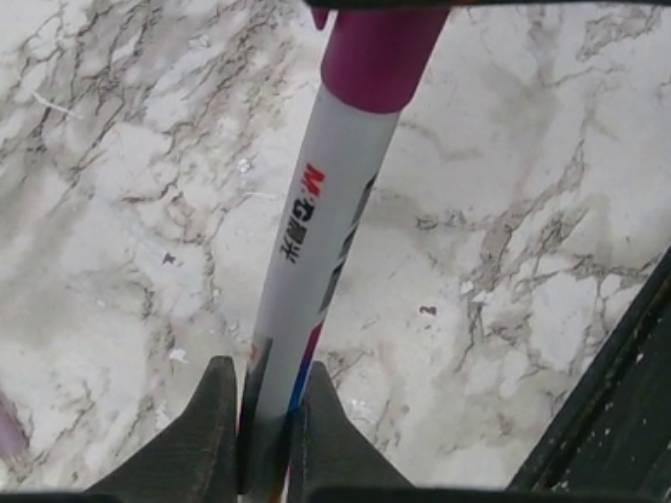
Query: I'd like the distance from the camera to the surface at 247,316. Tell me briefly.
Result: From the lens, the surface at 247,316 is about 0.33 m away.
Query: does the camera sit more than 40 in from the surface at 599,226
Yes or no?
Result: No.
